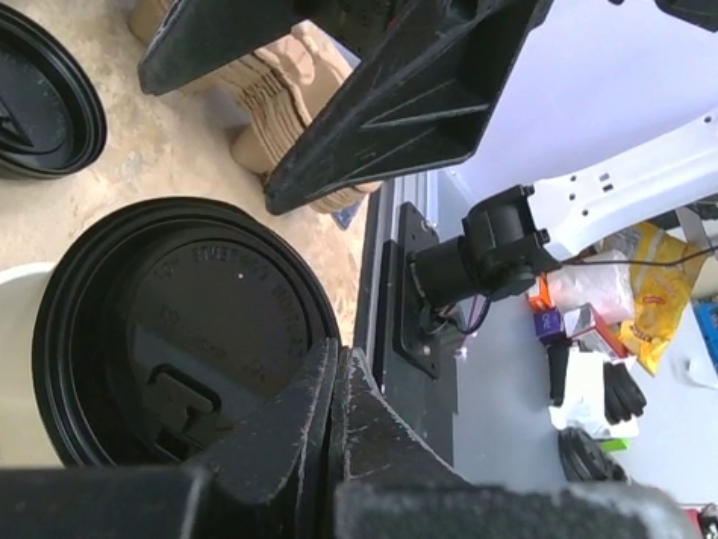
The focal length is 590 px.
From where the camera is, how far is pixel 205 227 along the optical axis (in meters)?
0.17

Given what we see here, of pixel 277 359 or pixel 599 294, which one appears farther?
pixel 599 294

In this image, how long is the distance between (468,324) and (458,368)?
55mm

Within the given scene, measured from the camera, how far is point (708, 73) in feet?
2.34

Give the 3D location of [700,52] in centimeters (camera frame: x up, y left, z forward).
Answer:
(26.3, -41.3, 69.6)

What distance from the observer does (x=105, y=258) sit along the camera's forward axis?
0.17m

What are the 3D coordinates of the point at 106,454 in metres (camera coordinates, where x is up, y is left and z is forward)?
(-0.052, 0.071, 0.166)

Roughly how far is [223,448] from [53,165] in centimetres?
26.1

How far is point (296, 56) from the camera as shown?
407mm

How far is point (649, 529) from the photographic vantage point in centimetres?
3.2

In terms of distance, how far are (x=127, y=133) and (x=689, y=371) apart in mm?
2592

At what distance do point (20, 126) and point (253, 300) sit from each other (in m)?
0.20

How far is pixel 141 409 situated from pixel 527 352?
2.471ft

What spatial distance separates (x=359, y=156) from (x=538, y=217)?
1.203 ft

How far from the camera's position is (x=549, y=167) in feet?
2.79

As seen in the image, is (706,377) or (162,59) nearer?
(162,59)

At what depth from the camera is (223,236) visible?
167 millimetres

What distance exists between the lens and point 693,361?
8.191 ft

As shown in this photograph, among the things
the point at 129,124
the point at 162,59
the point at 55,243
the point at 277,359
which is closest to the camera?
the point at 277,359

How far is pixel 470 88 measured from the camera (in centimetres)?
19.5

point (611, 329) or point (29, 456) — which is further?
point (611, 329)

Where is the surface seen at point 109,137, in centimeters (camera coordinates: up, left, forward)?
(7.8, 14.7, 34.8)

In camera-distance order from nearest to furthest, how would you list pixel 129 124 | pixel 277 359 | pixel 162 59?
pixel 277 359
pixel 162 59
pixel 129 124
